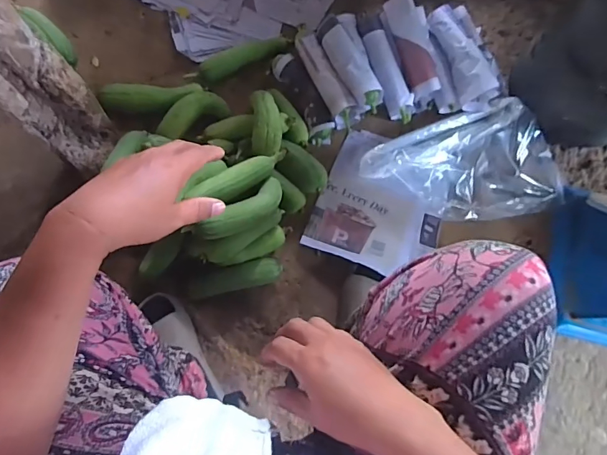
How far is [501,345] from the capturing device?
0.352 metres

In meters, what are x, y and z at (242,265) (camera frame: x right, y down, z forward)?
(-0.116, 0.069, 0.786)

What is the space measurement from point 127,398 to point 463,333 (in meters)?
0.295

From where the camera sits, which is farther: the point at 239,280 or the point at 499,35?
the point at 499,35

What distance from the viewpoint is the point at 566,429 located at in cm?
84.7

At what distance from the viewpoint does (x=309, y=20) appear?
97.6 centimetres

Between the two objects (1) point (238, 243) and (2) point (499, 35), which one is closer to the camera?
(1) point (238, 243)

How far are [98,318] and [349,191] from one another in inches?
23.54

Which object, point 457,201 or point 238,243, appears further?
point 457,201

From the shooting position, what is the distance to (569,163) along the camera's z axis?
98.3 cm

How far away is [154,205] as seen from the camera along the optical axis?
319 millimetres

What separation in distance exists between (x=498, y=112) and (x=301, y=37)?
0.439 meters

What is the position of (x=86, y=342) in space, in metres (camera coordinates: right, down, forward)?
(-0.197, 0.103, 0.367)

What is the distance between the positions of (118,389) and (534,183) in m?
0.857

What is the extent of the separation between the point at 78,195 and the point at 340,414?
0.259 meters

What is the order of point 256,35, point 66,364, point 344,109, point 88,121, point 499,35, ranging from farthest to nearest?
point 499,35
point 256,35
point 344,109
point 88,121
point 66,364

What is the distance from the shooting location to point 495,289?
358mm

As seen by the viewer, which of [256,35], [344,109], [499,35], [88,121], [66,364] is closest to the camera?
[66,364]

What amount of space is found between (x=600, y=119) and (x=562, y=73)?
11.5 centimetres

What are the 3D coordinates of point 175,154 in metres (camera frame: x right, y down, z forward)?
(-0.106, -0.060, 0.340)

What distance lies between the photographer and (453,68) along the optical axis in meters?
0.867

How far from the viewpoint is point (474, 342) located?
1.163 ft

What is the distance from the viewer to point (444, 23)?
0.873 metres
